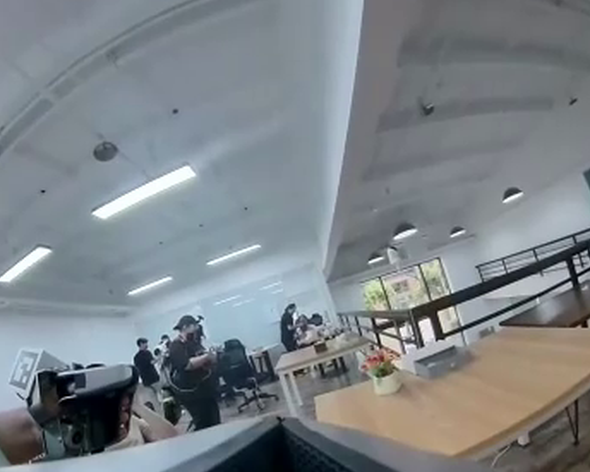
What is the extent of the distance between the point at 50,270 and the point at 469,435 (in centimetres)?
681.3

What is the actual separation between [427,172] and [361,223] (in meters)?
2.217

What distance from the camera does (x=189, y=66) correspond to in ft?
7.645

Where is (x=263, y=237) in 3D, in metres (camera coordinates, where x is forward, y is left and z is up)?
(6.467, 0.786, -0.030)

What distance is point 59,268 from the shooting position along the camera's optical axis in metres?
4.398

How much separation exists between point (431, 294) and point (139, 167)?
7.989m

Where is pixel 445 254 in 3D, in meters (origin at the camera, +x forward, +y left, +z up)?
(7.589, -4.709, -0.437)

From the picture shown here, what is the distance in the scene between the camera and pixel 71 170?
272.0 centimetres

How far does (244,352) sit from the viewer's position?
13.221 feet

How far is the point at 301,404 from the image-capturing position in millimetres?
3041

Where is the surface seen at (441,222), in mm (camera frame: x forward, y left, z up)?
(7277, -4325, 538)

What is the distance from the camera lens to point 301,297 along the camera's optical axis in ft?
19.693

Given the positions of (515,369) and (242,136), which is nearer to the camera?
(515,369)

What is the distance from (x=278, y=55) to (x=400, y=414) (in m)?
3.155

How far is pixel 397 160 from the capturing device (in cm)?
525.6

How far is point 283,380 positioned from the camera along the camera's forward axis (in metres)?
2.305

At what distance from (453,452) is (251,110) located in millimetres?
3577

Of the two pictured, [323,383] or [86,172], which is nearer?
[86,172]

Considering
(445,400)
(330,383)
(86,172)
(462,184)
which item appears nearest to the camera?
(445,400)

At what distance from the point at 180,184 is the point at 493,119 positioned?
5.897 m

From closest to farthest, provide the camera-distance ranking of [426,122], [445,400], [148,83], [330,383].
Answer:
[445,400] < [148,83] < [330,383] < [426,122]

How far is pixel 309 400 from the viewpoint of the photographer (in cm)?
318.1

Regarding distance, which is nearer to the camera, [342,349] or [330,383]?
[342,349]
